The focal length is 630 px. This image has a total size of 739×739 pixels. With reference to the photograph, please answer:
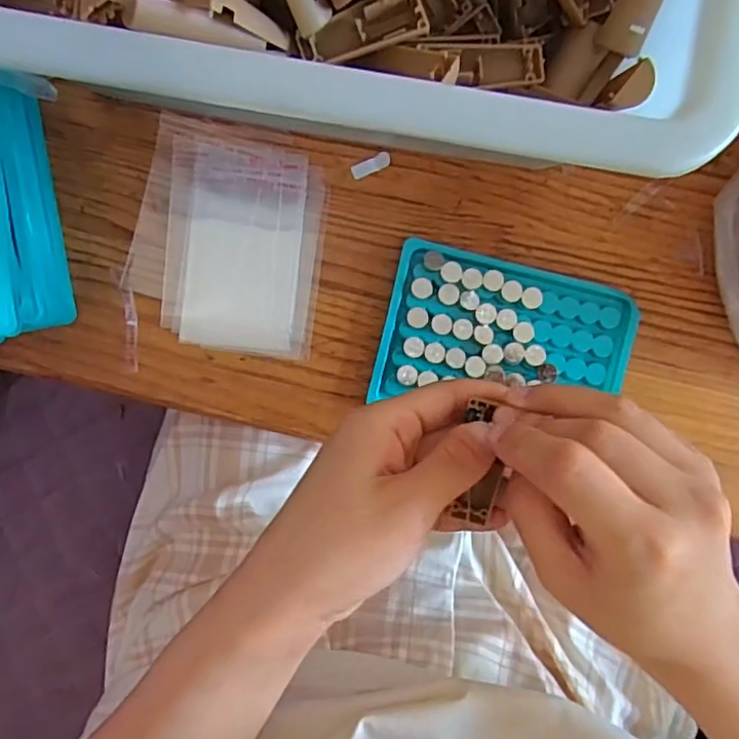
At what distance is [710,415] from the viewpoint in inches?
13.81

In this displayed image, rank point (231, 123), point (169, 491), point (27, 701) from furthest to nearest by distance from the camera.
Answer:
1. point (27, 701)
2. point (169, 491)
3. point (231, 123)

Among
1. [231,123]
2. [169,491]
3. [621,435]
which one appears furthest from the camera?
[169,491]

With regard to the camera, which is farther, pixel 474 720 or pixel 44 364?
pixel 44 364

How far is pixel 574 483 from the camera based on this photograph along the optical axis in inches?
7.86

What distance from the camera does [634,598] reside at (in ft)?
0.691

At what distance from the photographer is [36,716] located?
0.430m

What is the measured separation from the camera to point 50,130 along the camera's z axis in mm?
334

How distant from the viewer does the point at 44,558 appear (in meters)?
0.433

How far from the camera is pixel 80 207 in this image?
0.338 m

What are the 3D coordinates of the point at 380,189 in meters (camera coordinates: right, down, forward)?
(0.006, -0.098, 0.343)

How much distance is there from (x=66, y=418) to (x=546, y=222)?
0.338m

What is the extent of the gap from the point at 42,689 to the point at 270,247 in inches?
13.51

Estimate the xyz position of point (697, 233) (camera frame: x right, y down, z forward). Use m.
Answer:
(0.179, -0.074, 0.346)

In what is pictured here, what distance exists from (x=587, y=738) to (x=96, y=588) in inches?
12.62

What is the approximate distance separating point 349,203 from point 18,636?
370 mm

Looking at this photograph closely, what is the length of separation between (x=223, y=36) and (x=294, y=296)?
0.469ft

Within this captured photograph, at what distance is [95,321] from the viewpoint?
1.118ft

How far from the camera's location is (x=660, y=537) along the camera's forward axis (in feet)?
0.645

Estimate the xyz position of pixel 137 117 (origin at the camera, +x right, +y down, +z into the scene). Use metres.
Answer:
(-0.123, -0.133, 0.334)

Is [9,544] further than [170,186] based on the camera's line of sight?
Yes

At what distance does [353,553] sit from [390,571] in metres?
0.015

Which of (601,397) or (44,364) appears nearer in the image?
(601,397)
